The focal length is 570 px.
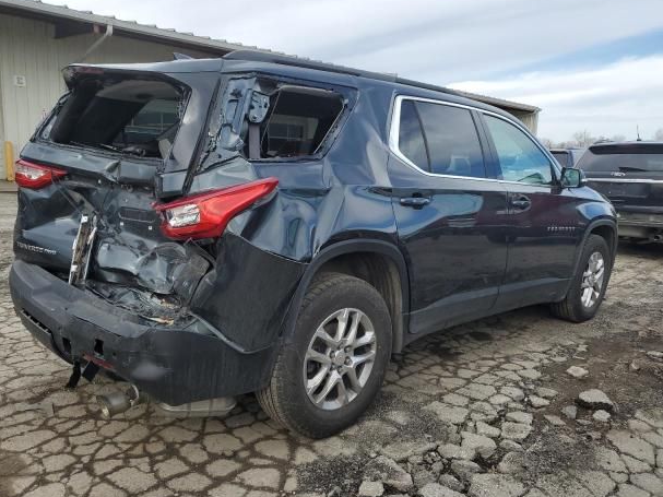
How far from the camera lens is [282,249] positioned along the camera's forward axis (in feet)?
8.04

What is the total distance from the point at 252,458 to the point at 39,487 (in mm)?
909

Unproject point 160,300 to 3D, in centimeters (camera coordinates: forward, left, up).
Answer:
(247, 74, -23)

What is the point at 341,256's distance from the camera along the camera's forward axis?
2.91m

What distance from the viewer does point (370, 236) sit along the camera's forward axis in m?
2.86

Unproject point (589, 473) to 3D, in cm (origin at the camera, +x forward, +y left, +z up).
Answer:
(266, -120, -105)

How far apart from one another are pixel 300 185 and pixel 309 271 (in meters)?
0.39

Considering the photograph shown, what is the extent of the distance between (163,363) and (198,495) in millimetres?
617

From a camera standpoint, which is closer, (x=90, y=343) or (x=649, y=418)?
(x=90, y=343)

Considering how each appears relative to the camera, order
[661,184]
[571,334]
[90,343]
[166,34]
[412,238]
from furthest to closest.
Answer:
[166,34]
[661,184]
[571,334]
[412,238]
[90,343]

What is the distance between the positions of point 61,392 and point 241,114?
1985 millimetres

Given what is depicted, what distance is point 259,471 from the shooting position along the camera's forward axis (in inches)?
102

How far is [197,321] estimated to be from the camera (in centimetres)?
233

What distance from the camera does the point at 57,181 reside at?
2.95 m

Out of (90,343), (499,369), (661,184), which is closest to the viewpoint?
(90,343)

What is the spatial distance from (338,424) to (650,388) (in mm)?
2161

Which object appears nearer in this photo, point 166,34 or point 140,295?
point 140,295

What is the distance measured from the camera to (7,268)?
5.92 m

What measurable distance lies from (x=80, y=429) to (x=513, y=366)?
109 inches

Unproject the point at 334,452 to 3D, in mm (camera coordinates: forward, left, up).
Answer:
(2767, -16, -990)

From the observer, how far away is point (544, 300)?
4.52 meters

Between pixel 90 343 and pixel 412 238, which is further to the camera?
pixel 412 238

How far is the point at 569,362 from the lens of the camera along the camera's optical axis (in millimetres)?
4096
